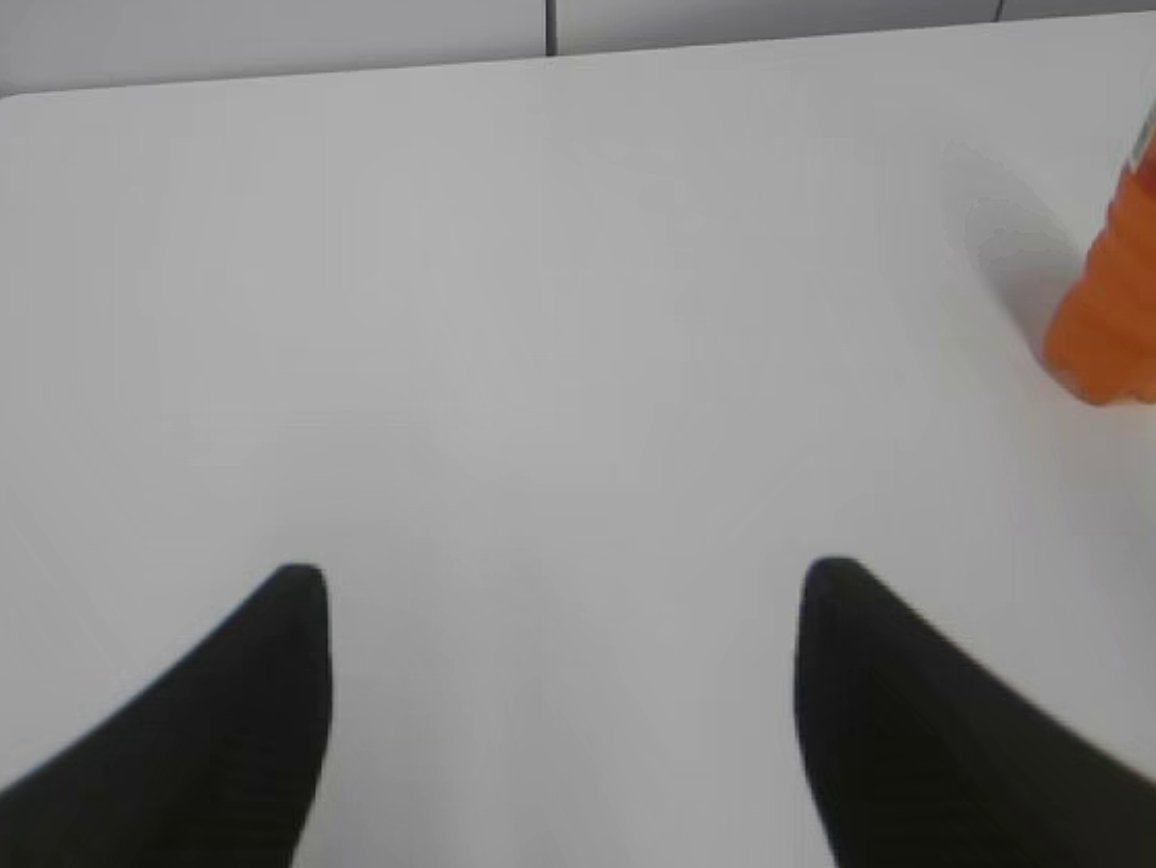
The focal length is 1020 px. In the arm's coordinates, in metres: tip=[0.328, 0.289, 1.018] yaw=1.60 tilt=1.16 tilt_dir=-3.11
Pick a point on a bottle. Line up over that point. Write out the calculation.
Bottle: at (1134, 268)
Where the gripper would land: below the picture
Offset right in the picture ~ 0.244 m
Offset up in the picture ~ 0.267 m
Picture right, in the arm's axes = (cos(yaw), sin(yaw)) = (cos(1.60), sin(1.60)) = (-0.029, 1.000)
Picture up, in the arm's axes = (-sin(yaw), cos(yaw)) = (-1.000, -0.029)
Move = offset right * picture right + offset up * picture up = 0.244 * (-0.029, 1.000) + 0.267 * (-1.000, -0.029) = (-0.274, 0.236) m
New position = tip + move = (0.328, 0.289) + (-0.274, 0.236) = (0.054, 0.525) m
Distance to move = sqrt((-0.274)**2 + 0.236**2) = 0.362 m
Already lined up (within 0.02 m)? 0.362 >= 0.02, so no
